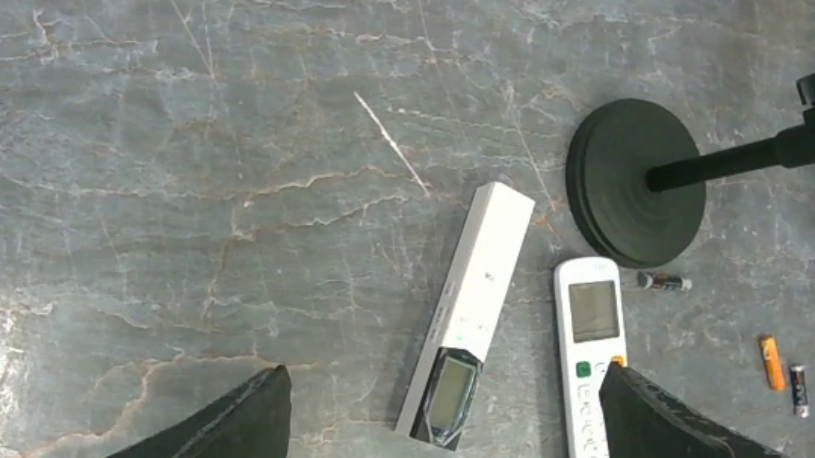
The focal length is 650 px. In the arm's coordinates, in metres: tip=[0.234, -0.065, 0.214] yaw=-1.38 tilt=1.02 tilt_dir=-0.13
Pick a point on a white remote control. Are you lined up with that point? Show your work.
White remote control: pixel (585, 277)
Where the gripper would land if lowered straight down: (265, 363)
Error right in the image ≈ 0.189 m
Error up in the image ≈ 0.052 m
Image right, in the arm's axes = (cos(yaw), sin(yaw)) = (cos(-1.38), sin(-1.38)) = (0.190, -0.982)
Image up, in the arm's axes = (-sin(yaw), cos(yaw)) = (0.982, 0.190)
Move = error right × image right + error up × image up = 0.189 × (0.190, -0.982) + 0.052 × (0.982, 0.190) = (0.087, -0.176) m
New position = tip + move = (0.234, -0.065) + (0.087, -0.176) = (0.321, -0.241) m
Distance to move = √(0.087² + (-0.176)²) = 0.196 m
Lined up (within 0.02 m)? 0.196 ≥ 0.02, so no
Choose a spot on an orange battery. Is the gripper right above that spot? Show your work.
Orange battery: pixel (773, 366)
Where the gripper would land if lowered straight down: (265, 363)
Error right in the image ≈ 0.384 m
Error up in the image ≈ -0.007 m
Image right, in the arm's axes = (cos(yaw), sin(yaw)) = (cos(-1.38), sin(-1.38)) = (0.190, -0.982)
Image up, in the arm's axes = (-sin(yaw), cos(yaw)) = (0.982, 0.190)
Move = error right × image right + error up × image up = 0.384 × (0.190, -0.982) + (-0.007) × (0.982, 0.190) = (0.066, -0.378) m
New position = tip + move = (0.234, -0.065) + (0.066, -0.378) = (0.300, -0.443) m
Distance to move = √(0.066² + (-0.378)²) = 0.384 m
Lined up (within 0.02 m)? 0.384 ≥ 0.02, so no
